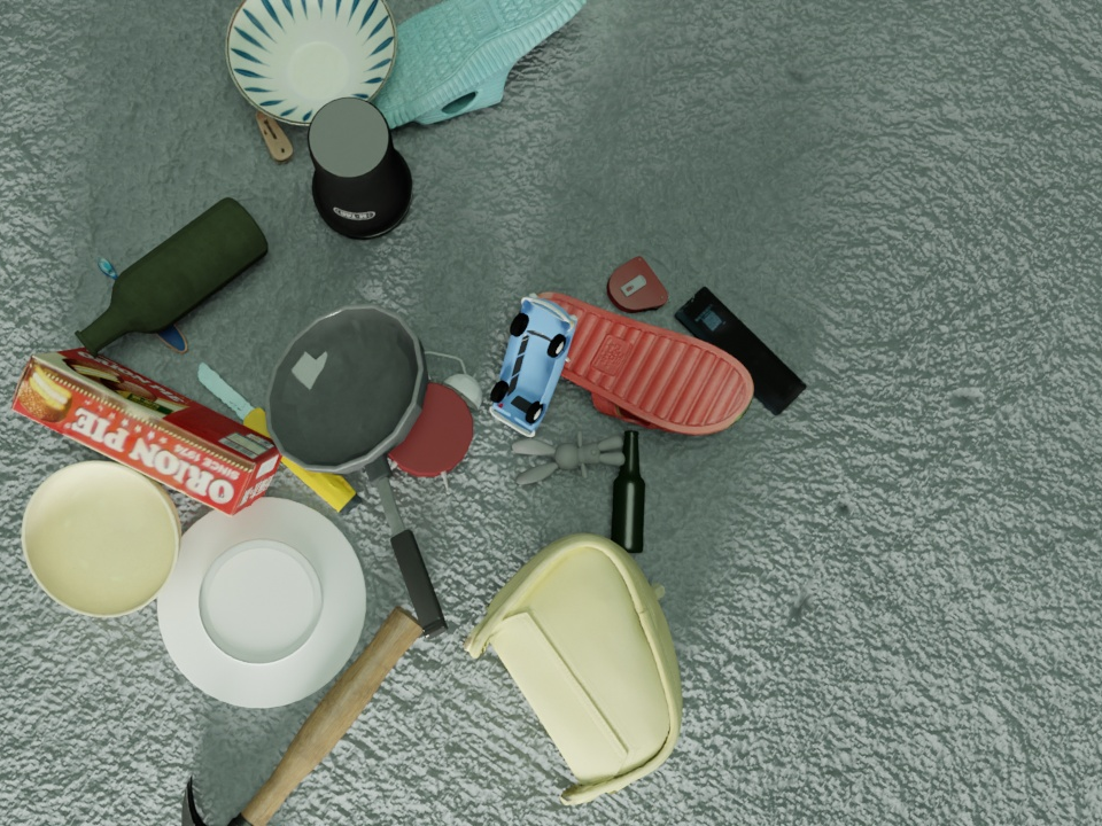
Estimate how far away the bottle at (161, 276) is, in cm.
105.5
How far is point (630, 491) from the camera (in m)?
1.048
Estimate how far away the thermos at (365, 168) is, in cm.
101.6
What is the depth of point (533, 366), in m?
1.007
